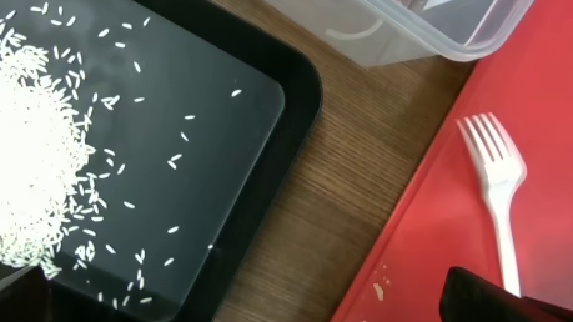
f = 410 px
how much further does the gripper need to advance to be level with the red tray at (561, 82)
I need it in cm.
approximately 19.8 cm
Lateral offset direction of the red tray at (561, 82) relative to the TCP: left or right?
right
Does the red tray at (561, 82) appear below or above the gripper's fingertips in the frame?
above
